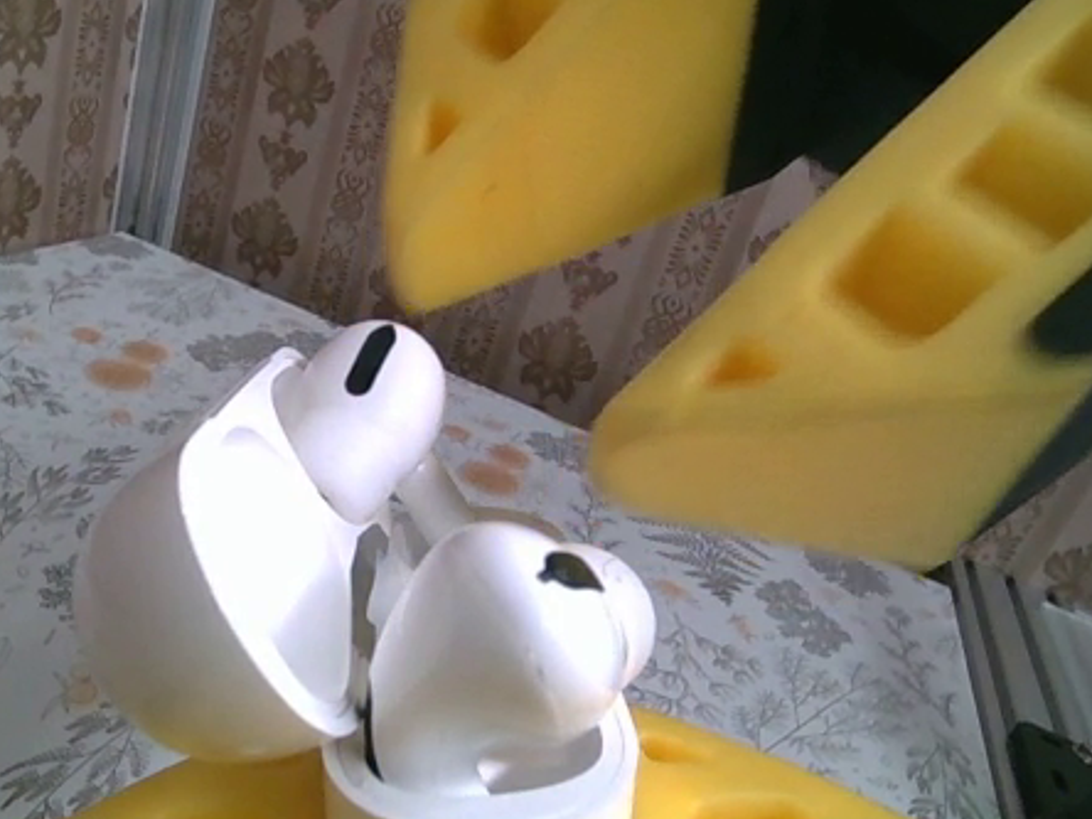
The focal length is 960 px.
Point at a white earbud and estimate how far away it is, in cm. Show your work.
Location: (520, 630)
Edges: (382, 633), (613, 702)
Size in the image = sqrt((613 - 382)**2 + (702 - 633)**2) = 241 px
True size ~ 1.5 cm
Distance from the camera = focal length * true size / size in the image = 960 * 1.5 / 241 = 6.0 cm
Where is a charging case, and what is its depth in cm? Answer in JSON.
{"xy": [212, 576], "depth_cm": 5.4}
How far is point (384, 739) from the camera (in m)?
0.060
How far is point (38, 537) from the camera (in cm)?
43.2
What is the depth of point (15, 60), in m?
0.690
